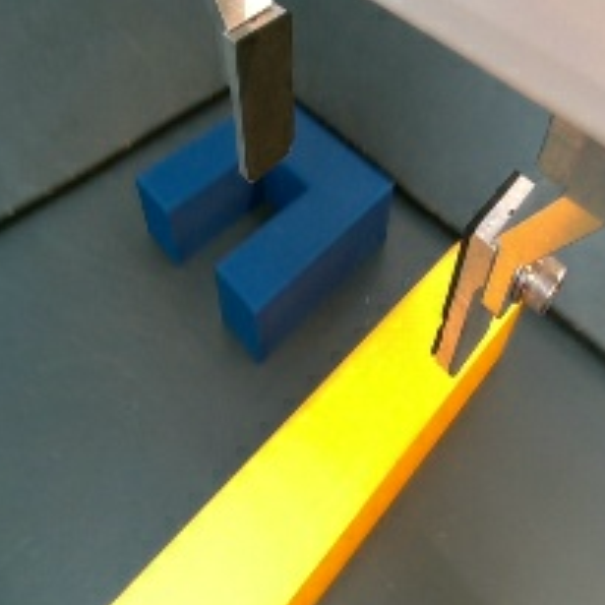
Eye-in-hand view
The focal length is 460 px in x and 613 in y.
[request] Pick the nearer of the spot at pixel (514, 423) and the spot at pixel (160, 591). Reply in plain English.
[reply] The spot at pixel (160, 591), it seems.
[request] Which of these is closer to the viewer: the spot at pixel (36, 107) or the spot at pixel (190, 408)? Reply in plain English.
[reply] The spot at pixel (190, 408) is nearer.
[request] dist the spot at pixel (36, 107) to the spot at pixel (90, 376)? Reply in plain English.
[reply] About 5.3 in apart.
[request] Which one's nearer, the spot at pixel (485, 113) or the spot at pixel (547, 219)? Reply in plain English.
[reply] That's the spot at pixel (547, 219).
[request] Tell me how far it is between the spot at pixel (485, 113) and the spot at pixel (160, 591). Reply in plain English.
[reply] ~9.7 in
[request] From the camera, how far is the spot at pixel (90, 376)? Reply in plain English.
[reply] It's about 8.8 in away.
